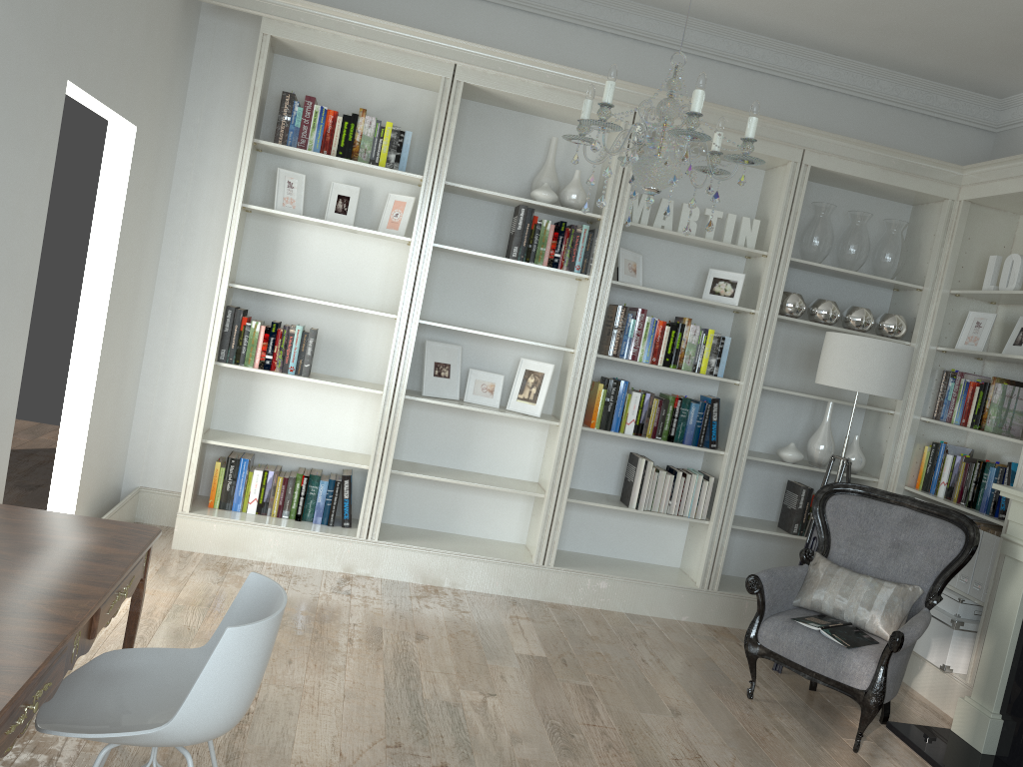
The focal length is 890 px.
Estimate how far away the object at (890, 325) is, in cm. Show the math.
Edges: (877, 327), (907, 327)
Physical size: about 17.5 cm
Size in the image = 907 - 877 = 30 px
Distance = focal length * physical size / size in the image = 890 * 17.5 / 30 = 519.2 cm
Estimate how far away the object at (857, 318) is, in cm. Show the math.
Edges: (843, 319), (874, 319)
Physical size: about 18.2 cm
Size in the image = 874 - 843 = 31 px
Distance = focal length * physical size / size in the image = 890 * 18.2 / 31 = 522.5 cm
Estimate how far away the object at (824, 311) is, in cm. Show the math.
Edges: (807, 313), (841, 313)
Physical size: about 19.2 cm
Size in the image = 841 - 807 = 34 px
Distance = focal length * physical size / size in the image = 890 * 19.2 / 34 = 502.6 cm
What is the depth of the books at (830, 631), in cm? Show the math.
Edges: (793, 618), (878, 642)
Physical size: about 39.2 cm
Size in the image = sqrt((878 - 793)^2 + (642 - 618)^2) = 88 px
Distance = focal length * physical size / size in the image = 890 * 39.2 / 88 = 396.5 cm
